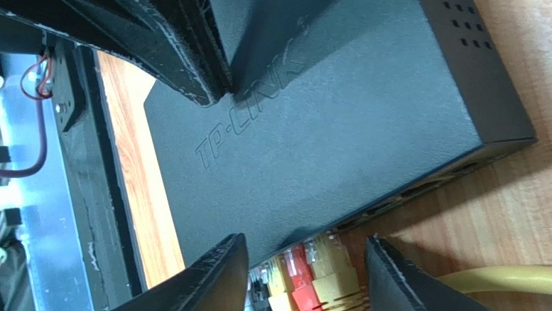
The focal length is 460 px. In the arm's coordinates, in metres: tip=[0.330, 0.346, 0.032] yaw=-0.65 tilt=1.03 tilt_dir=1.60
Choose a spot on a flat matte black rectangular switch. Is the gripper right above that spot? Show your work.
Flat matte black rectangular switch: pixel (344, 98)
Where the gripper would land: (311, 245)
Offset right in the image: about 0.023 m
Offset up in the image: about 0.046 m
Image right, in the arm's axes = (cos(yaw), sin(yaw)) = (cos(-0.65), sin(-0.65)) = (0.796, -0.605)
Image up, in the arm's axes = (-sin(yaw), cos(yaw)) = (0.605, 0.796)
Move = offset right * image right + offset up * image up = 0.023 * (0.796, -0.605) + 0.046 * (0.605, 0.796) = (0.046, 0.023) m
Target = tip + move = (0.330, 0.346) + (0.046, 0.023) = (0.376, 0.369) m
Length of the move = sqrt(0.046^2 + 0.023^2) = 0.051 m
Lined up (within 0.02 m)? 0.051 >= 0.02, so no
